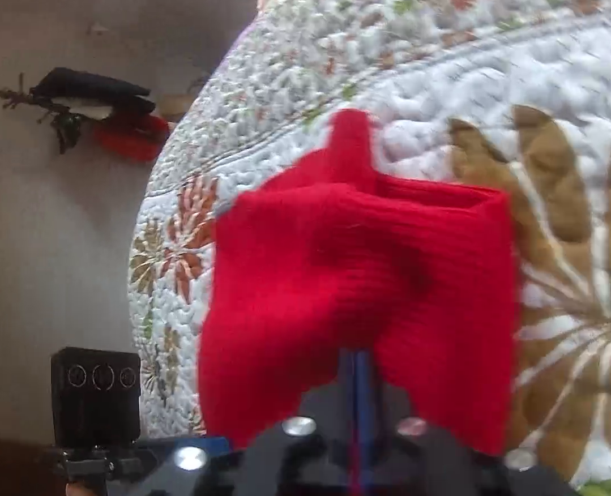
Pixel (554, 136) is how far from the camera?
3.6 inches

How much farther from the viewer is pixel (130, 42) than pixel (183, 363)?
59.9 inches

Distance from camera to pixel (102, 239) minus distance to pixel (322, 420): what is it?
73.8 inches

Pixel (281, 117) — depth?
10.6 inches

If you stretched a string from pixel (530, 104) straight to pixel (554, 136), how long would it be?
0.7 inches

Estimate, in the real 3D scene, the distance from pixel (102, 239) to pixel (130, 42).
54.0 inches

